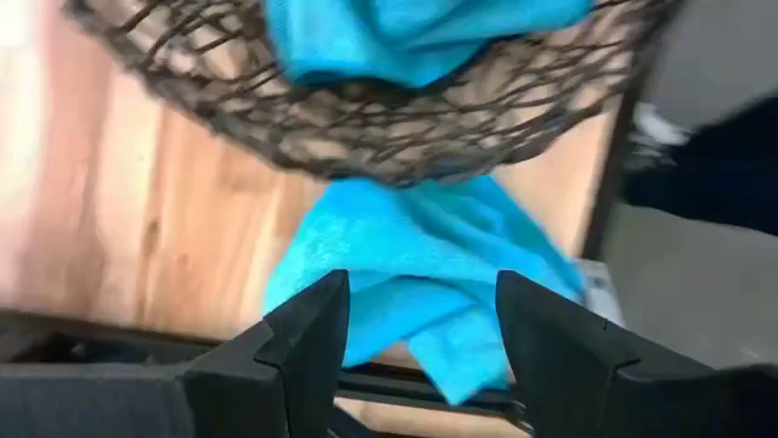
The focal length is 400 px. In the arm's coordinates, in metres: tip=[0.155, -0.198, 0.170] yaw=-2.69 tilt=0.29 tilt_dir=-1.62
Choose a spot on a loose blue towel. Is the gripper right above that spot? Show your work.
Loose blue towel: pixel (413, 263)
Going straight down, the gripper lands at: (378, 233)
Error right in the picture ~ 0.021 m
Error up in the picture ~ -0.018 m
Picture right, in the arm's axes = (cos(yaw), sin(yaw)) = (cos(-2.69), sin(-2.69)) = (-0.900, -0.436)
Picture up, in the arm's axes = (-sin(yaw), cos(yaw)) = (0.436, -0.900)
Move = error right * picture right + error up * picture up = 0.021 * (-0.900, -0.436) + (-0.018) * (0.436, -0.900) = (-0.027, 0.007) m
Goal = tip + move = (0.155, -0.198) + (-0.027, 0.007) = (0.128, -0.191) m
Distance to move = sqrt((-0.027)**2 + 0.007**2) = 0.028 m
Lined up (within 0.02 m)? 0.028 >= 0.02, so no
